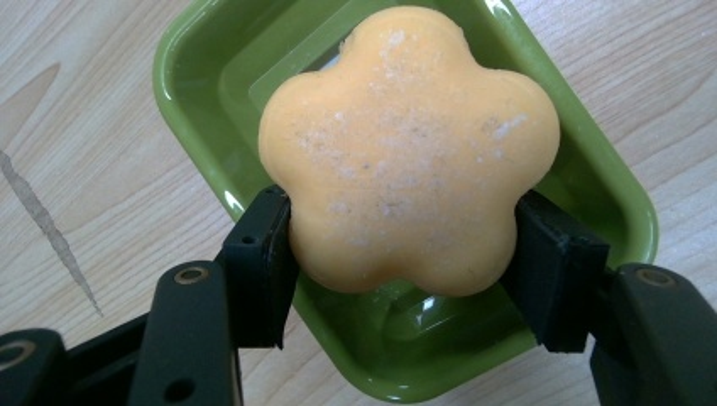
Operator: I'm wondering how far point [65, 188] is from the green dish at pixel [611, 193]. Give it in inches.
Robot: 8.2 inches
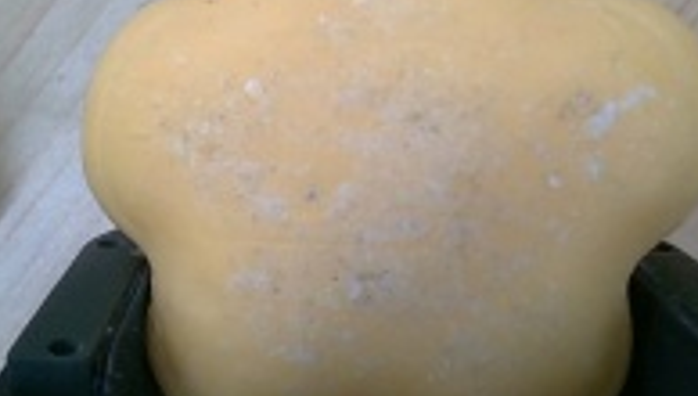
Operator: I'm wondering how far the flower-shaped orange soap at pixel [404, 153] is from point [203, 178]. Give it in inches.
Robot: 0.8 inches
